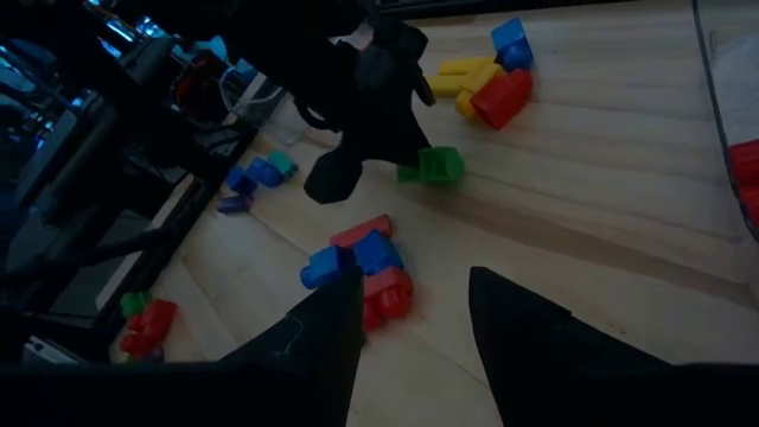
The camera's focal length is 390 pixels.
(1) If the hand keeps moving straight where it points, how far until the fingertips are level with the blue stub at (375, 253)?
(1) 24 centimeters
(2) 45 centimeters
Solution: (1) 24 centimeters
(2) How far is the blue stub at (375, 253) laterally from where the fingertips are (centimetres)? No need to be exact.
Solution: 2 centimeters to the left
